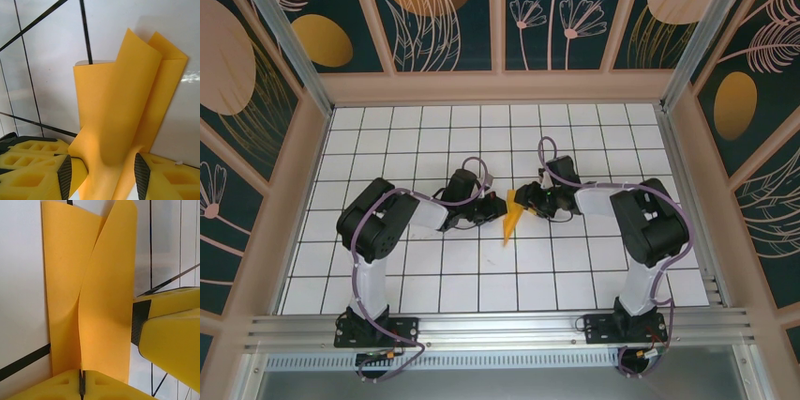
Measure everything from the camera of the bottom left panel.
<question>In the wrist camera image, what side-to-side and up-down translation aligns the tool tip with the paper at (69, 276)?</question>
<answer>0.5 centimeters left / 4.0 centimeters up.</answer>
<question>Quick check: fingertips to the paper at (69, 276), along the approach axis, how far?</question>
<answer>1.8 centimeters.</answer>
